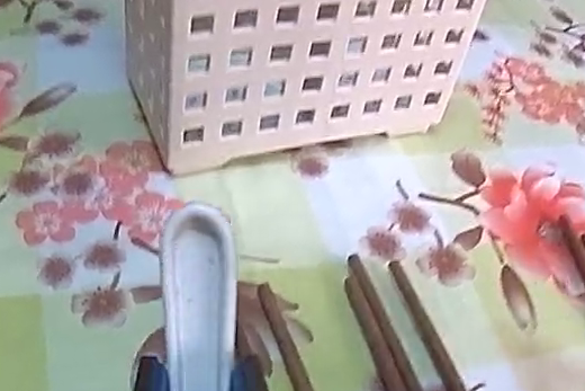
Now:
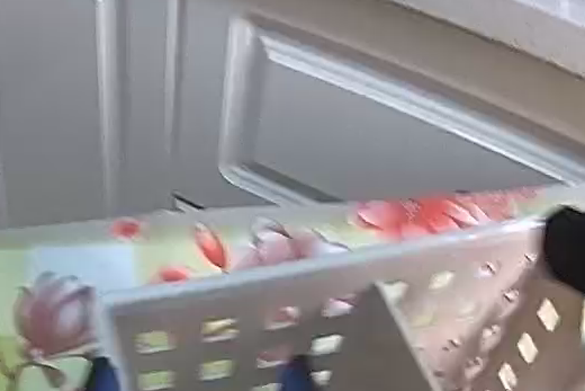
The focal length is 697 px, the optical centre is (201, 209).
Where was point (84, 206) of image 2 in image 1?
hidden
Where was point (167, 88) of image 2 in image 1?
out of view
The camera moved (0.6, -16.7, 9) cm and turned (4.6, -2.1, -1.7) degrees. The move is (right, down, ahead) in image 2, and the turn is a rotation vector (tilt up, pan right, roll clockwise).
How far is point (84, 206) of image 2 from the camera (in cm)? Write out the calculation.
Match in image 1: hidden, so can't triangulate
Depth ≈ 95.5 cm
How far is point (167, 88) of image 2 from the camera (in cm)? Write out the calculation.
Match in image 1: out of view, so can't triangulate
Depth ≈ 73.6 cm
